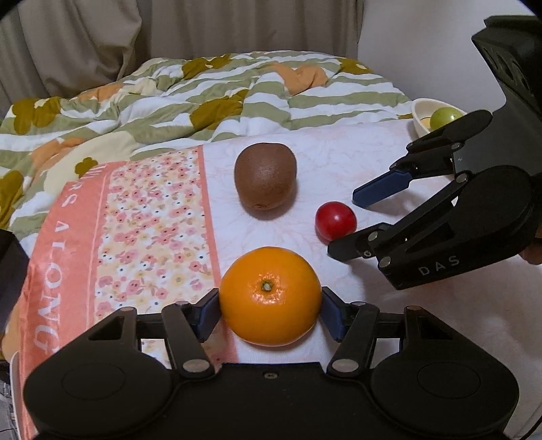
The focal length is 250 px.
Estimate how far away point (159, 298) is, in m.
0.167
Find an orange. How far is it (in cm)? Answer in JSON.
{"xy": [270, 292], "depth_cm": 12.1}
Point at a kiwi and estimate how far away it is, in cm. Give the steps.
Location: (266, 168)
Edge pixels: (234, 176), (295, 176)
Apparent span = 295 - 234 = 61 px
Physical span ~ 5.0 cm
Depth = focal length * physical span / apparent span = 250 * 5.0 / 61 = 20.5 cm
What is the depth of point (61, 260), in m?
0.172
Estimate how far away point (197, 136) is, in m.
0.594
